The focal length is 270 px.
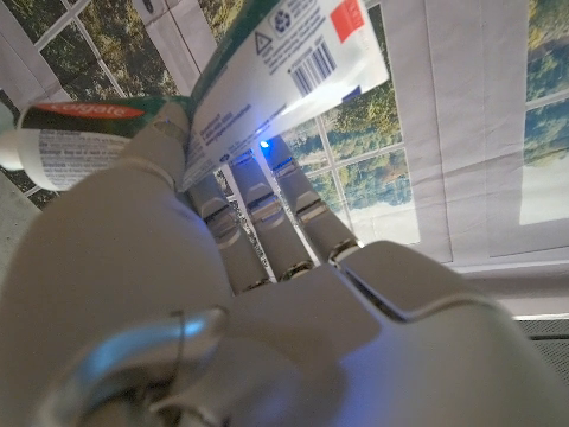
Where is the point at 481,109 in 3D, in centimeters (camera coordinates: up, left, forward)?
(13.5, -27.5, 42.1)

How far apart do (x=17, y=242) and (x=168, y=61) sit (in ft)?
2.142

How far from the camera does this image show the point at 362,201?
20.66 inches

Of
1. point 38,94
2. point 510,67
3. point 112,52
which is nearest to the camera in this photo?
point 510,67

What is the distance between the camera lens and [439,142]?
17.77 inches

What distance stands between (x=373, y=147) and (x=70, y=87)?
58.1 centimetres

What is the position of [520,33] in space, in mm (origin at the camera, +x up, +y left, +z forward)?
(203, -286, 374)

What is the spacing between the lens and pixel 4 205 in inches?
24.57

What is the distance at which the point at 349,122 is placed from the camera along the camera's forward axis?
45.3cm

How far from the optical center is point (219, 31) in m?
0.403

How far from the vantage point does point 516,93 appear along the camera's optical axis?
0.406m

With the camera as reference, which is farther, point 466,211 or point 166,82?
point 466,211

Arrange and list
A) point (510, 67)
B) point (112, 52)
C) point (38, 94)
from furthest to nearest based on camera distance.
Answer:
point (38, 94)
point (112, 52)
point (510, 67)

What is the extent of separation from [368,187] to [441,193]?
11.7cm

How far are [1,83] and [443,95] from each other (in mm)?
825

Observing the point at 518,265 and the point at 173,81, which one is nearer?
the point at 173,81

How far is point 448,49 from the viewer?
38.8 cm

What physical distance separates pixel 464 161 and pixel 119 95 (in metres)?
0.610

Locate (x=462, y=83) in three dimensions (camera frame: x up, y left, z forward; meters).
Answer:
(0.164, -0.242, 0.407)

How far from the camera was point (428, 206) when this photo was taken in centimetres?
51.0

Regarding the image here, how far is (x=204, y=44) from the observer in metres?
0.414

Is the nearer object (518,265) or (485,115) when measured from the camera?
(485,115)

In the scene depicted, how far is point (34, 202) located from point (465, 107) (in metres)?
1.015
